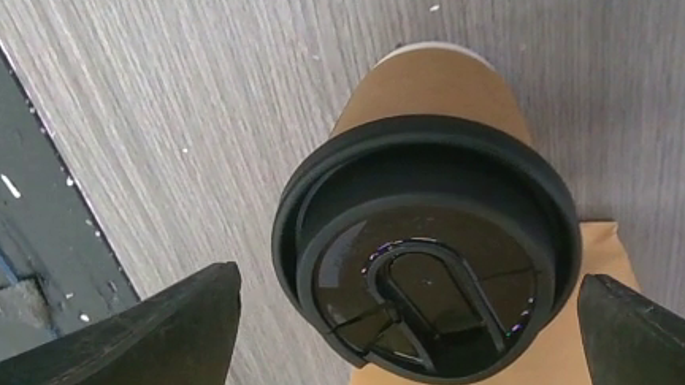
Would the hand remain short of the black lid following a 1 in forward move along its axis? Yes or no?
no
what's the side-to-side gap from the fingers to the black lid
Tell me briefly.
From here, 0.2 in right.
